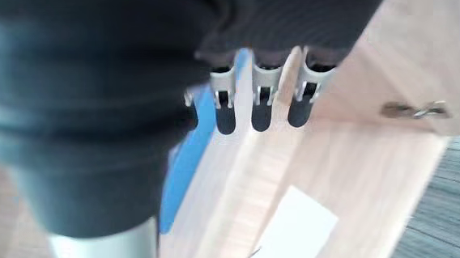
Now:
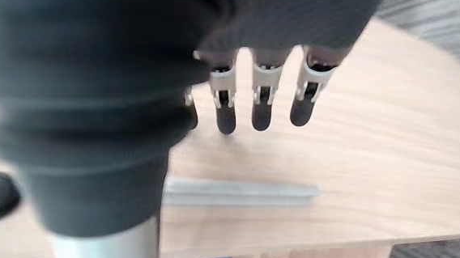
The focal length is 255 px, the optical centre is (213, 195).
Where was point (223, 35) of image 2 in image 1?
on the gripper
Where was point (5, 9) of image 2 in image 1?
on the gripper
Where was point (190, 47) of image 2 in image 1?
on the gripper
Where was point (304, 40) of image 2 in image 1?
on the gripper
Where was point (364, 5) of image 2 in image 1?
on the gripper
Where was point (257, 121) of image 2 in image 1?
on the gripper
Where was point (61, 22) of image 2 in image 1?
on the gripper
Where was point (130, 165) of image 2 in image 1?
on the gripper
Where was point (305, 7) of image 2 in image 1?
on the gripper
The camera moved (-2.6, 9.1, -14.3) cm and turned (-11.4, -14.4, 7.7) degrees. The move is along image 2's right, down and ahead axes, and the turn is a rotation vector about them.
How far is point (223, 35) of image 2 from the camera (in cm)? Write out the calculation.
Same point in image 1: it moves with the camera, so can't triangulate
Depth ≈ 7.1 cm
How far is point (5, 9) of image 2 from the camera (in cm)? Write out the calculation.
Same point in image 1: it moves with the camera, so can't triangulate
Depth ≈ 3.8 cm
